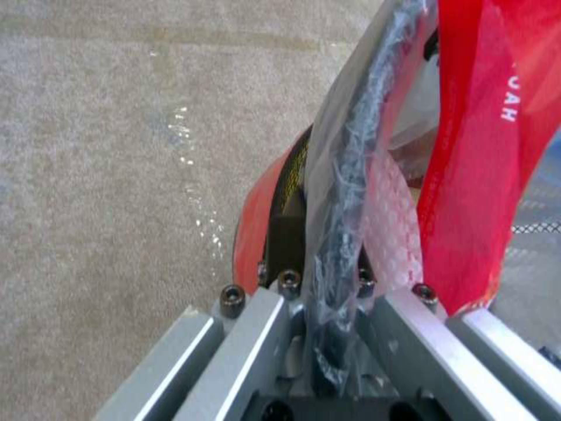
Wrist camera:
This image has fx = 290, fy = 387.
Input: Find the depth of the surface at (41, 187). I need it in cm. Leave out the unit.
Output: 40.8
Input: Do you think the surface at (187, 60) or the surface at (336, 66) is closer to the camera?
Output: surface at (187, 60)
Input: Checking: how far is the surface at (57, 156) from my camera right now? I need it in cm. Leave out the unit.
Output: 43.4
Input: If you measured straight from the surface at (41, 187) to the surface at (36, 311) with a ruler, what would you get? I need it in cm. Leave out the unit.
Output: 13.9
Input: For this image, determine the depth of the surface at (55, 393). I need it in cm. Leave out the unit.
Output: 32.6
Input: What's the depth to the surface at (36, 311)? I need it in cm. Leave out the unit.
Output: 35.0
